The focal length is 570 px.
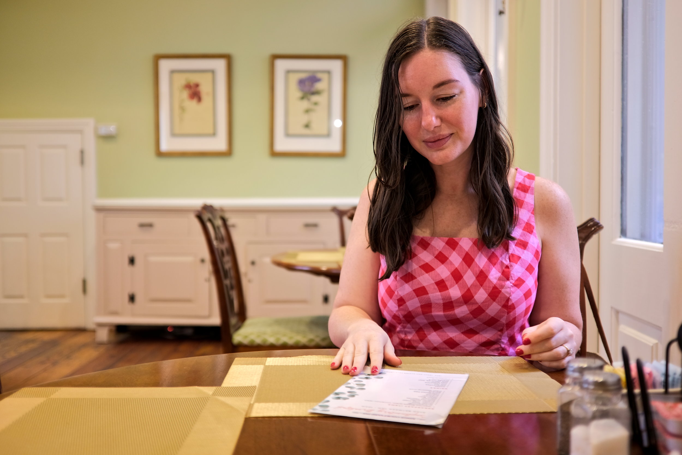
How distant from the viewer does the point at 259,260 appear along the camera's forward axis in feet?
13.6

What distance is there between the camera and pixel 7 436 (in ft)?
2.23

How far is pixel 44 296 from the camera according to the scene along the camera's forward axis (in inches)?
183

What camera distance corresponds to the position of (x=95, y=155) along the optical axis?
465 cm

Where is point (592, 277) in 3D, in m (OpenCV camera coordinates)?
(0.82, 0.16, 1.88)

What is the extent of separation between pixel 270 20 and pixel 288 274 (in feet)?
6.84

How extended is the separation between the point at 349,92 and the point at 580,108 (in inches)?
115

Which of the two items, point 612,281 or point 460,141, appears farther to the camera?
point 612,281

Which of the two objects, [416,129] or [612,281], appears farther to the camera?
[612,281]

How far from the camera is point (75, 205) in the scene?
15.2 ft

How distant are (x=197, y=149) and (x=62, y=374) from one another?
2.01 m

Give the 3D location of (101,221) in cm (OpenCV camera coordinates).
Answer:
(-175, -5, 418)

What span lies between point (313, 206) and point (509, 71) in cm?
196

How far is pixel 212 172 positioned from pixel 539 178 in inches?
144

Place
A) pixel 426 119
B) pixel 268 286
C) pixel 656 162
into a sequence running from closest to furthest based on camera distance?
pixel 426 119, pixel 656 162, pixel 268 286

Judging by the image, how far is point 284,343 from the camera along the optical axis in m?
2.26

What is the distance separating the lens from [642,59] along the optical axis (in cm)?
162

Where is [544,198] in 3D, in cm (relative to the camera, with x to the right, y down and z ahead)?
(47, -7, 133)

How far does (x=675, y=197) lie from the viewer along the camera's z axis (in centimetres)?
128

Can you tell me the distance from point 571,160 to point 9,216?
438 centimetres

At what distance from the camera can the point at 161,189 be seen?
4672 mm

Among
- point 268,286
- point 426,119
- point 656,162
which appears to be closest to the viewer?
point 426,119

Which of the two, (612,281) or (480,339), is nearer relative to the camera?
(480,339)
